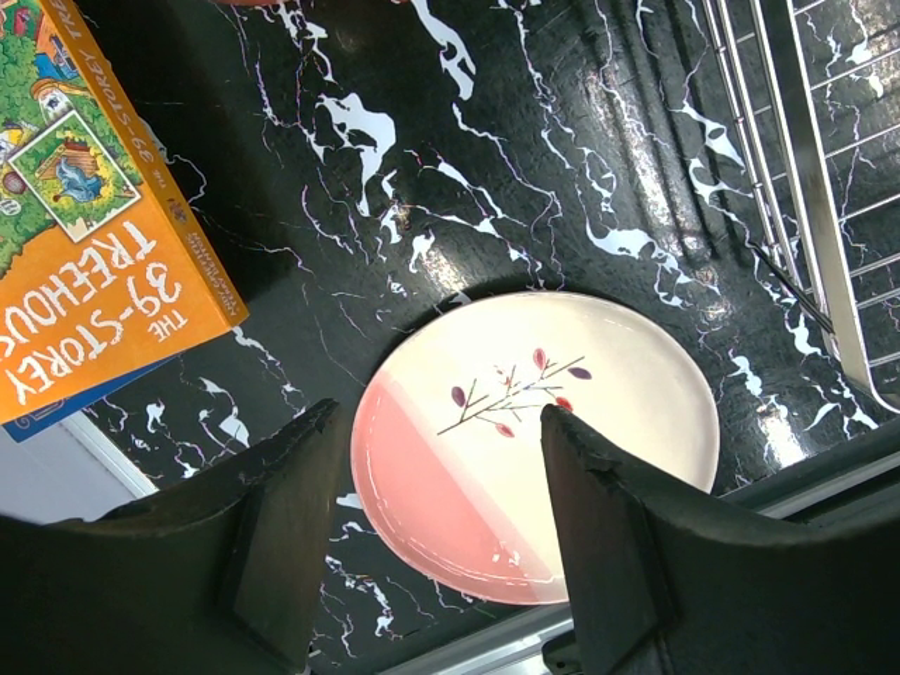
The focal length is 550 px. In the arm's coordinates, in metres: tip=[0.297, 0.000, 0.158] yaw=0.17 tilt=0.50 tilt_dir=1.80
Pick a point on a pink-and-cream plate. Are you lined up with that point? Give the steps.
Pink-and-cream plate: at (447, 460)
Going straight down, the gripper lands at: (456, 279)
Offset right in the image ≈ -0.003 m
Offset up in the image ≈ -0.108 m
Image right, in the arm's axes = (cos(yaw), sin(yaw)) = (cos(0.17), sin(0.17)) = (0.986, 0.169)
Image up, in the arm's axes = (-sin(yaw), cos(yaw)) = (-0.169, 0.986)
Move = offset right × image right + offset up × image up = -0.003 × (0.986, 0.169) + (-0.108) × (-0.169, 0.986) = (0.015, -0.107) m
Target = tip + move = (0.297, 0.000) + (0.015, -0.107) = (0.312, -0.107) m
Length of the move = √(0.015² + (-0.107)²) = 0.108 m
Lined up (within 0.02 m)? 0.108 ≥ 0.02, so no
